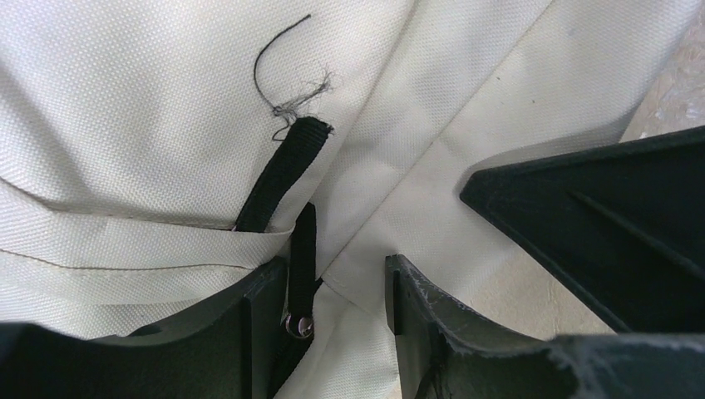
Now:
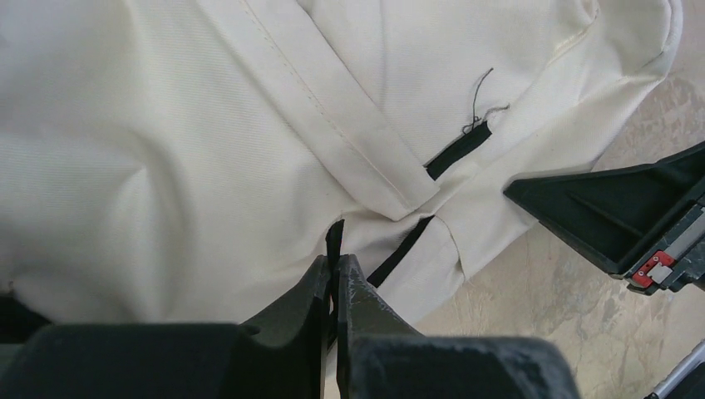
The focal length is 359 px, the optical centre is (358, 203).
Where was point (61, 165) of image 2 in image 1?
out of view
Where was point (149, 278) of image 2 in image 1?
out of view
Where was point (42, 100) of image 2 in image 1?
out of view
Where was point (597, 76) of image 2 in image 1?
out of view
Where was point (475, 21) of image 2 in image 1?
out of view
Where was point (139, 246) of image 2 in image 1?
out of view
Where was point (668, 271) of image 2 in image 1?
moved
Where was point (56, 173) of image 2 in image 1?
out of view
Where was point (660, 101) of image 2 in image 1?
out of view
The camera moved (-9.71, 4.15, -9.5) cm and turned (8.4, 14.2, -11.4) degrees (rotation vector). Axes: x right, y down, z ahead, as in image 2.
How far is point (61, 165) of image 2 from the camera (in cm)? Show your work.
Match in image 1: out of view, so can't triangulate
Depth by eye ≈ 17.3 cm
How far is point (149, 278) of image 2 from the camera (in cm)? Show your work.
Match in image 1: out of view, so can't triangulate
Depth by eye ≈ 20.0 cm
